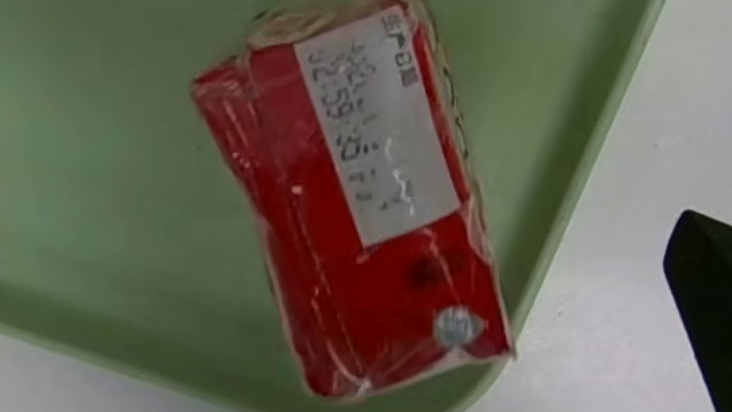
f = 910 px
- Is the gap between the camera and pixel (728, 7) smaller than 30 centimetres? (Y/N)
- Y
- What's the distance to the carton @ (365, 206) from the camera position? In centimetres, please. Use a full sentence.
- The range from the camera to the carton @ (365, 206) is 10.9 centimetres.
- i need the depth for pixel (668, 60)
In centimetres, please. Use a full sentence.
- The photo places pixel (668, 60) at a depth of 19.9 centimetres.
